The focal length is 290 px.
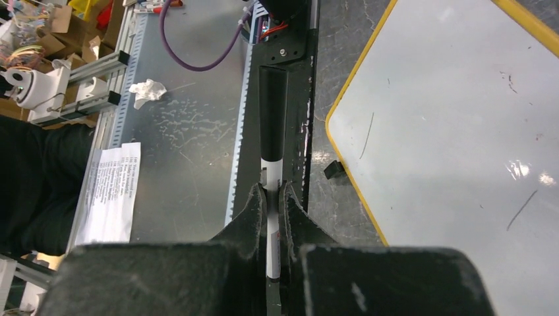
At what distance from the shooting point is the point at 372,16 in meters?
0.390

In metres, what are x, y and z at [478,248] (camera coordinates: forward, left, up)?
(0.195, -0.138, -0.062)

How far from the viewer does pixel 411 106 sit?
230mm

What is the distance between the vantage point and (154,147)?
22.26 inches

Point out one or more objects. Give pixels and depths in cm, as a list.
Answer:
- whiteboard (448, 131): 20.3 cm

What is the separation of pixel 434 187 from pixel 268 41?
0.354m

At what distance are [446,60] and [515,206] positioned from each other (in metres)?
0.103

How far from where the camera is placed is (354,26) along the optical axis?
40.1 centimetres

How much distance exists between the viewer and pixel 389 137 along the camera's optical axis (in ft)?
0.857

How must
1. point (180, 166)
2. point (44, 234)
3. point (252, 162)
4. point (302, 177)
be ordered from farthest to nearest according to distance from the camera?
point (44, 234) > point (180, 166) > point (252, 162) > point (302, 177)

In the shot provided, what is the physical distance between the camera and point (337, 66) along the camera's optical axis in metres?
0.400

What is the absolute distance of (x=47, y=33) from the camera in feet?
7.275

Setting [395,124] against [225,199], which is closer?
[395,124]

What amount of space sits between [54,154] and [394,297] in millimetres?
1009

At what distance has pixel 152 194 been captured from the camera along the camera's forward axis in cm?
53.5

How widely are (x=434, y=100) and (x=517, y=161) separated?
68mm

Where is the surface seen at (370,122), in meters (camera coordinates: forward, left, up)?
(0.282, -0.092, 0.036)

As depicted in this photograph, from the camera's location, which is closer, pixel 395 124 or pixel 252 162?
pixel 395 124
